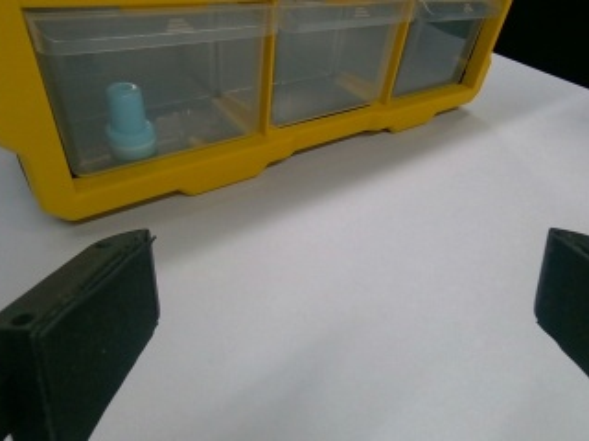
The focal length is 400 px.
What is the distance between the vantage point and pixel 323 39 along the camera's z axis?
0.259 meters

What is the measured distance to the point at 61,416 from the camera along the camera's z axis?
6.1 cm

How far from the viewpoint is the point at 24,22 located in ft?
0.496

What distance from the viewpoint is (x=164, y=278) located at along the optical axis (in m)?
0.199

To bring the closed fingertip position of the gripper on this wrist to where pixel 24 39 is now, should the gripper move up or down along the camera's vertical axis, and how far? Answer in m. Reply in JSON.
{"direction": "up", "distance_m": 0.076}

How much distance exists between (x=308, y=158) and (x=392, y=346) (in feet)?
0.526

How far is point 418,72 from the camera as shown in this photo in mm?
342

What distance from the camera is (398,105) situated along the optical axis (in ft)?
1.094

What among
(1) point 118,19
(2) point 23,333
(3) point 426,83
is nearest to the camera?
(2) point 23,333

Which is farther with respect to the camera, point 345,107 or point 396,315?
point 345,107

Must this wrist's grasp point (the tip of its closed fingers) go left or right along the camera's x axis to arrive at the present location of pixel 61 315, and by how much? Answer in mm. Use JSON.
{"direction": "left", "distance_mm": 48}

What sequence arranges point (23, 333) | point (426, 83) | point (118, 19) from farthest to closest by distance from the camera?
point (426, 83) → point (118, 19) → point (23, 333)

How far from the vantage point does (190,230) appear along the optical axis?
22.7 cm

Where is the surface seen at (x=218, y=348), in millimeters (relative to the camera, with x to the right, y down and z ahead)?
(-33, 55, 173)

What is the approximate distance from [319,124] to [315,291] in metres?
0.139

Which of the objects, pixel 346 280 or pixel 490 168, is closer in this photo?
pixel 346 280

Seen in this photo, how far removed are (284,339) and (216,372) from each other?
33mm

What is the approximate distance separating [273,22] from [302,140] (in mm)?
87

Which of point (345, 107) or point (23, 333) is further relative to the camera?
point (345, 107)

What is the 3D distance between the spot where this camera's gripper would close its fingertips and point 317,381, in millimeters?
80

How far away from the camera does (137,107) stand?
8.05 inches

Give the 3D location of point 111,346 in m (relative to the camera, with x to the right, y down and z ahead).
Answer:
(-0.034, 0.023, 0.074)

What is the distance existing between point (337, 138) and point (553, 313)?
0.259 m

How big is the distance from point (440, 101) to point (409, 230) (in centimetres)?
17.4

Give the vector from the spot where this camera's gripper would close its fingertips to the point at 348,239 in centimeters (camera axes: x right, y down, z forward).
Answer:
(2.0, 0.4, 12.3)

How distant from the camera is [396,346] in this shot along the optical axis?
183 millimetres

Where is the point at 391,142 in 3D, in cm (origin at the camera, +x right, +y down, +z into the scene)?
(8.2, -6.6, 33.6)
